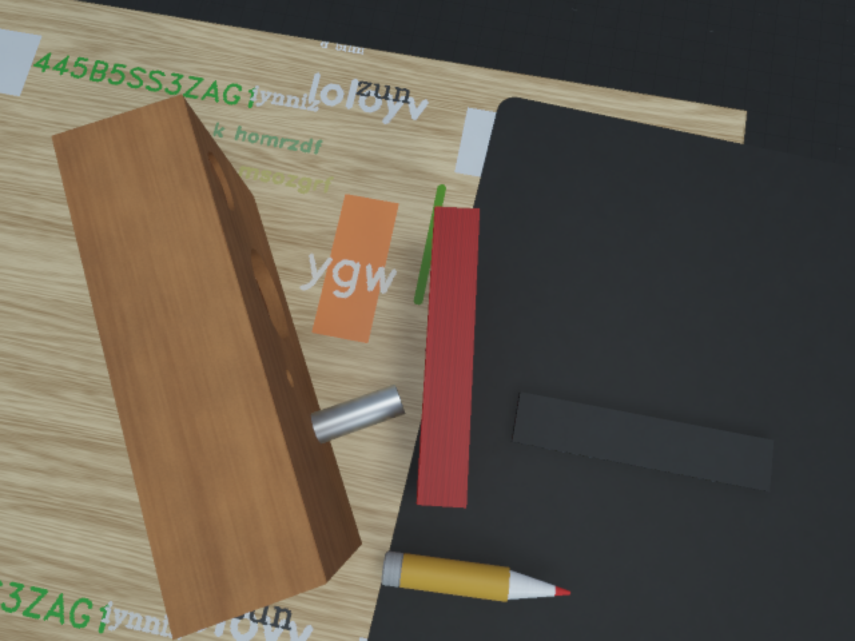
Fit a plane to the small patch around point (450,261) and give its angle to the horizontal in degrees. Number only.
0
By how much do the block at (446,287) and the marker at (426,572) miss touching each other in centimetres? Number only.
3.0
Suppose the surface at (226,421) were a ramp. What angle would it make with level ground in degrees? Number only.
0
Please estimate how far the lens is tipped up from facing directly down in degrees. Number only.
12
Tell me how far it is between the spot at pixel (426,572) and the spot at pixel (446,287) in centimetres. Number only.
14.9
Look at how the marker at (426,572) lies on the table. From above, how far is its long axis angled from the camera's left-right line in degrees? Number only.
7
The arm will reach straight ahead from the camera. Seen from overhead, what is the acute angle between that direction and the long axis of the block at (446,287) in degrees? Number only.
8
